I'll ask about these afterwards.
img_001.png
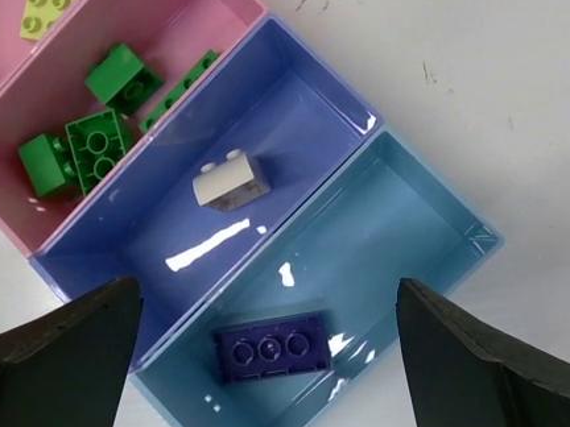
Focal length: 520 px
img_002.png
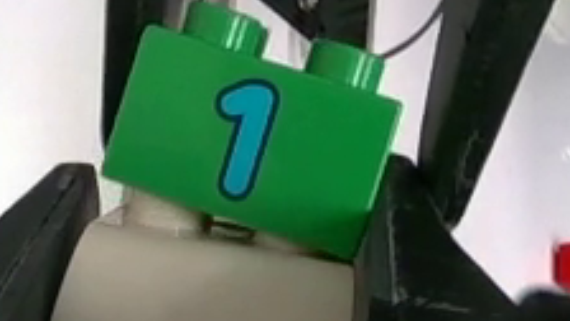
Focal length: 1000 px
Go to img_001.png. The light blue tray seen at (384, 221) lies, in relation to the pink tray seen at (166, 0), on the right side of it in the image.
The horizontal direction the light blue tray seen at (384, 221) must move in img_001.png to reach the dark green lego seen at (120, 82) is left.
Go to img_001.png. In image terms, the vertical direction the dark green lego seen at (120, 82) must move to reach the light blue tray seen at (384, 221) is down.
